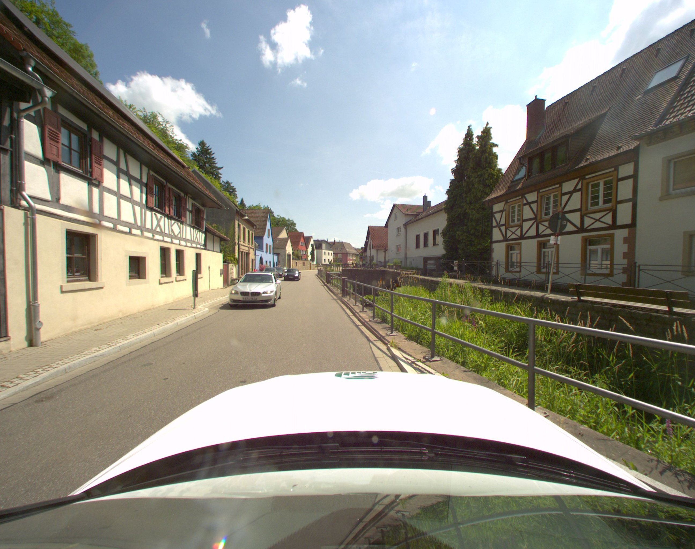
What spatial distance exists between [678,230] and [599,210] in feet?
9.19

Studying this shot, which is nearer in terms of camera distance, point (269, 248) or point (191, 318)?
point (191, 318)

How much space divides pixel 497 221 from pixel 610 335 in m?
14.1

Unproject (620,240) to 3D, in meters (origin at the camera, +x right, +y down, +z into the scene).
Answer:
(11.78, -1.45, 11.02)

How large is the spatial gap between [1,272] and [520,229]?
63.8 feet

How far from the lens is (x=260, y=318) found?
854 cm

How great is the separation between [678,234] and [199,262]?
21.5 meters

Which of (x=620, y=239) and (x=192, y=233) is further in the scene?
(x=192, y=233)

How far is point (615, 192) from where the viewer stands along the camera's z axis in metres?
11.1

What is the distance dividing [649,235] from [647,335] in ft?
27.7

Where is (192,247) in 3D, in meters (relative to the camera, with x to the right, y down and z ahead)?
(-8.42, -1.42, 14.27)

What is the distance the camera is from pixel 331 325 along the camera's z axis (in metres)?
7.21

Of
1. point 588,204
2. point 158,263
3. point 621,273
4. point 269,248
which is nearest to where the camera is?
point 158,263

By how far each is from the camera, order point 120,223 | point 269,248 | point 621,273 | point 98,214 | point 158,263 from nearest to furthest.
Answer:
point 98,214
point 120,223
point 158,263
point 621,273
point 269,248

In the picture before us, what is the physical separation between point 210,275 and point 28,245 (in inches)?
654

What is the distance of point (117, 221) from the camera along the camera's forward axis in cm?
791

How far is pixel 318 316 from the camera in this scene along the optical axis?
8.86 meters

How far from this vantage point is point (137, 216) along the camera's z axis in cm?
891

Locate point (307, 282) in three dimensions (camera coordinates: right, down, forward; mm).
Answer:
(-4443, 828, 29232)

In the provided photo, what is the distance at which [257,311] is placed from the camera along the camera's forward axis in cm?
982

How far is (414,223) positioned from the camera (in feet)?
113

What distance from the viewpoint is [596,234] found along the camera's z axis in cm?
1188

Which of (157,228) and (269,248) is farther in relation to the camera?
(269,248)
